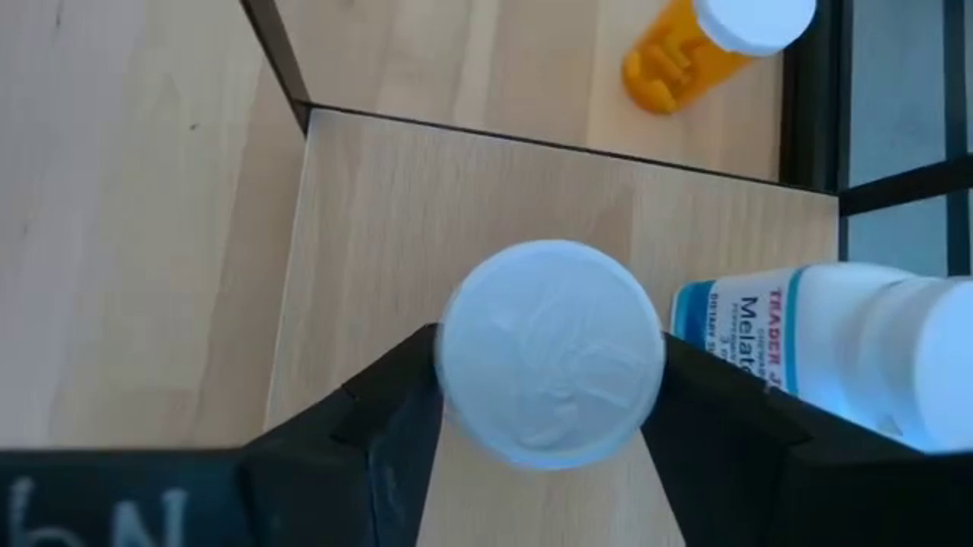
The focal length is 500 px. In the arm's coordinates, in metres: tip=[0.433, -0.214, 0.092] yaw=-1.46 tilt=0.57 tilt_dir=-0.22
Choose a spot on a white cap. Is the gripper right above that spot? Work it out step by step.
White cap: at (551, 373)
Spot straight below the gripper: (532, 356)
Error right in the image ≈ -0.004 m
Error up in the image ≈ -0.003 m
Image right, in the arm's axes = (cos(yaw), sin(yaw)) = (cos(-1.46), sin(-1.46)) = (0.111, -0.994)
Image up, in the arm's axes = (-sin(yaw), cos(yaw)) = (0.994, 0.111)
Move = error right * image right + error up * image up = -0.004 * (0.111, -0.994) + (-0.003) * (0.994, 0.111) = (-0.003, 0.004) m
New position = tip + move = (0.433, -0.214) + (-0.003, 0.004) = (0.430, -0.210) m
Distance to move = sqrt((-0.003)^2 + 0.004^2) = 0.005 m
Lined up (within 0.02 m)? 0.005 < 0.02, so yes
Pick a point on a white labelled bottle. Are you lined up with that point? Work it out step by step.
White labelled bottle: at (823, 342)
Spot straight below the gripper: (532, 356)
Error right in the image ≈ 0.061 m
Error up in the image ≈ 0.002 m
Image right, in the arm's axes = (cos(yaw), sin(yaw)) = (cos(-1.46), sin(-1.46)) = (0.111, -0.994)
Image up, in the arm's axes = (-sin(yaw), cos(yaw)) = (0.994, 0.111)
Move = error right * image right + error up * image up = 0.061 * (0.111, -0.994) + 0.002 * (0.994, 0.111) = (0.009, -0.060) m
New position = tip + move = (0.433, -0.214) + (0.009, -0.060) = (0.442, -0.274) m
Distance to move = sqrt(0.009^2 + (-0.060)^2) = 0.061 m
Lined up (within 0.02 m)? 0.061 >= 0.02, so no
